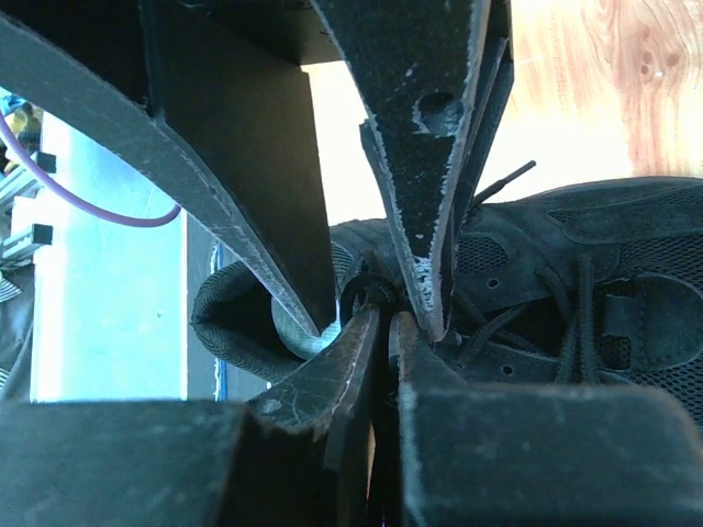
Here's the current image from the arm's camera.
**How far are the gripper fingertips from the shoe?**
Approximately 8.8 cm

